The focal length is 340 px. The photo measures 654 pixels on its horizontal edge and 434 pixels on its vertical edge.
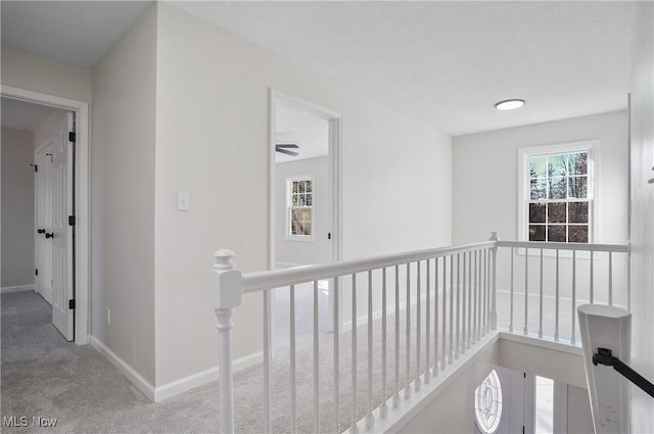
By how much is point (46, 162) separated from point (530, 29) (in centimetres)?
481

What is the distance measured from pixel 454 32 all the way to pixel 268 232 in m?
1.94

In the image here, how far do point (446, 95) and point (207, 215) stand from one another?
2753mm

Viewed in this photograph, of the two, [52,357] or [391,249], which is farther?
[391,249]

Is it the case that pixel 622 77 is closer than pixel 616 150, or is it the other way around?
pixel 622 77

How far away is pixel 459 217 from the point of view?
209 inches

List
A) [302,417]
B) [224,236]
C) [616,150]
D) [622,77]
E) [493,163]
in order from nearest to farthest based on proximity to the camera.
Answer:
[302,417] < [224,236] < [622,77] < [616,150] < [493,163]

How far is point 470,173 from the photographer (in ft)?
17.0

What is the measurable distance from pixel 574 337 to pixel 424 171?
2599mm

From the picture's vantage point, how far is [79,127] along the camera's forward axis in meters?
2.89

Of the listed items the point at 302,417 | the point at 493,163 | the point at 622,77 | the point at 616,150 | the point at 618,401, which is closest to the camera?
the point at 618,401

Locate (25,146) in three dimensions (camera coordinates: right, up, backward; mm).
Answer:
(-4352, 1016, -4934)

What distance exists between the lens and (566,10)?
2.12 metres

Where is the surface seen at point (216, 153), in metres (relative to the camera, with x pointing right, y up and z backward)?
(-0.74, 0.42, -2.29)

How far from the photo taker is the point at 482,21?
225 centimetres

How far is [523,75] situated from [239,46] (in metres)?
2.46

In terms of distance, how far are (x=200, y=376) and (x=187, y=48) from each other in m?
2.09

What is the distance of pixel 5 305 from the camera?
159 inches

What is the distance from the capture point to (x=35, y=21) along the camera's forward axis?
88.7 inches

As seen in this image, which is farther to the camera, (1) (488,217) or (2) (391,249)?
(1) (488,217)

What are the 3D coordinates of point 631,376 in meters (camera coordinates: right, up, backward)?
(0.72, -0.38, -0.81)

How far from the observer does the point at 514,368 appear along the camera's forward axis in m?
2.97

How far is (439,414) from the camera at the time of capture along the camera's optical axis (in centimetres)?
214
